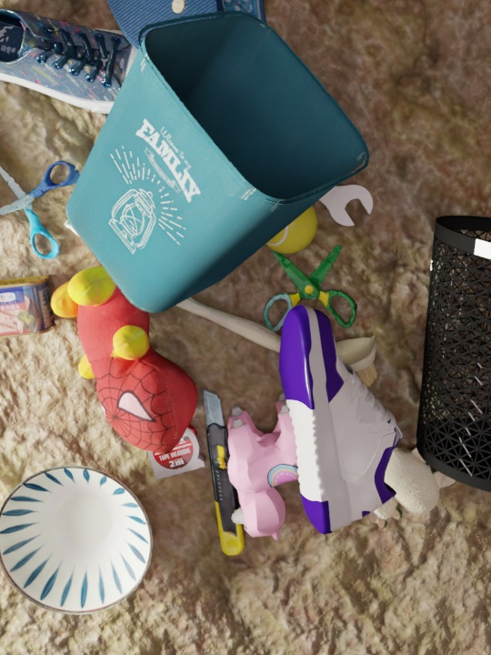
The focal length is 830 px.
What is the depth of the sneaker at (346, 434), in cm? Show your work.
Edges: (303, 305), (342, 528)
Physical span parallel to the image plane ≈ 23.6 cm
Span in the image = √((342 − 303)² + (528 − 305)²) = 226 px
Distance = focal length × physical span / span in the image = 830 × 23.6 / 226 = 86.7 cm
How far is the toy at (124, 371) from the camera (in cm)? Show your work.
Edges: (66, 282), (177, 444)
Physical span parallel to the image plane ≈ 21.3 cm
Span in the image = √((177 − 66)² + (444 − 282)²) = 196 px
Distance = focal length × physical span / span in the image = 830 × 21.3 / 196 = 90.2 cm
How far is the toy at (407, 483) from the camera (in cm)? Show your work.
Edges: (424, 460), (374, 523)
Physical span parallel to the image plane ≈ 9.2 cm
Span in the image = √((424 − 374)² + (523 − 460)²) = 80 px
Distance = focal length × physical span / span in the image = 830 × 9.2 / 80 = 95.4 cm
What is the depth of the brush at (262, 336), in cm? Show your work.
Edges: (179, 303), (377, 376)
Physical span parallel to the image plane ≈ 23.3 cm
Span in the image = √((377 − 179)² + (376 − 303)²) = 211 px
Distance = focal length × physical span / span in the image = 830 × 23.3 / 211 = 91.7 cm
